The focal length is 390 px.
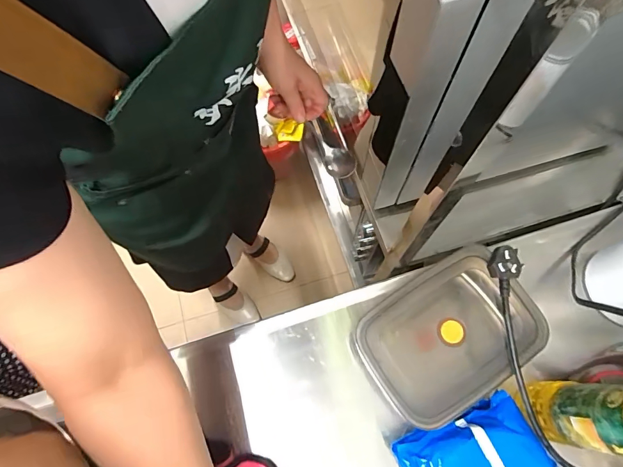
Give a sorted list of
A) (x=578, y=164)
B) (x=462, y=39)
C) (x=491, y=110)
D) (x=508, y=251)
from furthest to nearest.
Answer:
(x=578, y=164) → (x=508, y=251) → (x=462, y=39) → (x=491, y=110)

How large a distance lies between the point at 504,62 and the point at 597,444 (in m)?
0.313

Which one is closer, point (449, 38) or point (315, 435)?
point (449, 38)

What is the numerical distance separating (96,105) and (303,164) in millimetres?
1286

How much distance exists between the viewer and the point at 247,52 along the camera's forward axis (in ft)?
1.117

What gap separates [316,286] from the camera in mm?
1286

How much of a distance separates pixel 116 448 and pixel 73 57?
0.828 feet

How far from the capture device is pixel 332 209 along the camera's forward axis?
1249mm

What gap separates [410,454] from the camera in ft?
1.258

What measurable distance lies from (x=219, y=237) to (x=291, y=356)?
27.3 cm

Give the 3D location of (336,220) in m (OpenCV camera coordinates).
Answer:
(0.079, -0.042, 1.234)

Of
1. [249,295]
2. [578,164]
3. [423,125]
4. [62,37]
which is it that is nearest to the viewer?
[62,37]

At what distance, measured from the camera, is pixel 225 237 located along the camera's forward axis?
2.661ft

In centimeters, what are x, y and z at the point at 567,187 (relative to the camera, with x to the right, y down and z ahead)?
(50.8, -9.2, 76.5)

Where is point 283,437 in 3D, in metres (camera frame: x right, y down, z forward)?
(-0.047, 0.337, 0.636)

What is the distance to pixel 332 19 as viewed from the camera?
0.757 m

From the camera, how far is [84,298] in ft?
0.773

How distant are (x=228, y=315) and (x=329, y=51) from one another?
2.912ft

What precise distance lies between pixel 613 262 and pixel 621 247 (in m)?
0.020

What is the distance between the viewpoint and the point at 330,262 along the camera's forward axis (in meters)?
1.348

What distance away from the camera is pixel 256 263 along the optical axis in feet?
4.310

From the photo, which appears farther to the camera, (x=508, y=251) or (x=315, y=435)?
(x=315, y=435)

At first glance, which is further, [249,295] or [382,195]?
[249,295]
